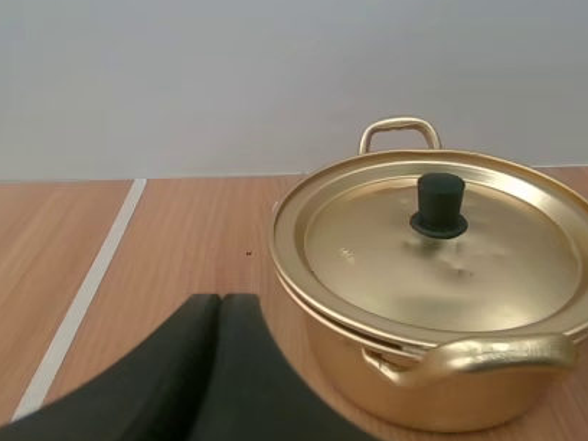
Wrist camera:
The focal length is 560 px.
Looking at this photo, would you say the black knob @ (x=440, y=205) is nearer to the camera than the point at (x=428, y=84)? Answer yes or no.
Yes.

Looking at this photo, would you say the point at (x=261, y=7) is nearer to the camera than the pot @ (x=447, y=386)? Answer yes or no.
No.

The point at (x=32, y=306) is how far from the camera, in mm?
I'd estimate 355 millimeters.

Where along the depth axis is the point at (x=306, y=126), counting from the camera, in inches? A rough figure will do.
Estimated at 19 inches.

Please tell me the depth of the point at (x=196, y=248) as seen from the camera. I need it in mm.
It's about 407 millimeters away.

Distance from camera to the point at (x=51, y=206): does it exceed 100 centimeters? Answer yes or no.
No.

